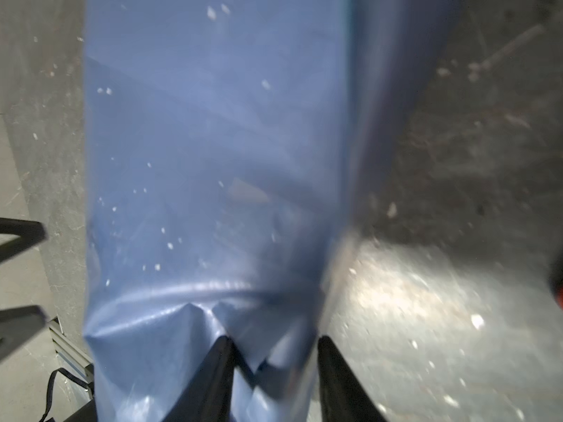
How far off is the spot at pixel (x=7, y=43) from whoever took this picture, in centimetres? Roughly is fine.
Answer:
34 cm.
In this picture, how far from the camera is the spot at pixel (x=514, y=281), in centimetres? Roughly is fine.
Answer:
10 cm.
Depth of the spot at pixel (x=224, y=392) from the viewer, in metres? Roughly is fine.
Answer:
0.08 m.
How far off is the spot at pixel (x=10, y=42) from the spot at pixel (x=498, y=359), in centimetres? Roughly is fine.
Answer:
61 cm.
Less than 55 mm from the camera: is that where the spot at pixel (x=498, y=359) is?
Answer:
No.
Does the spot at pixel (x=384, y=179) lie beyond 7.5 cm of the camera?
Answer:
Yes.
